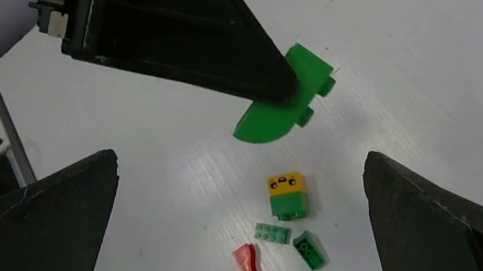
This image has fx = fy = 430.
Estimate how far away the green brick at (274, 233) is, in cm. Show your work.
True size ≈ 3.5 cm
Opposite edges: (255, 230), (288, 236)
Size in the image = √((288 - 255)² + (236 - 230)²) = 34 px
Depth = focal length · true size / size in the image = 430 · 3.5 / 34 = 44.3 cm
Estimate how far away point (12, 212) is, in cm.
9.0
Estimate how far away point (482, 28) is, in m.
0.43
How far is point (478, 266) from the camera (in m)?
0.07
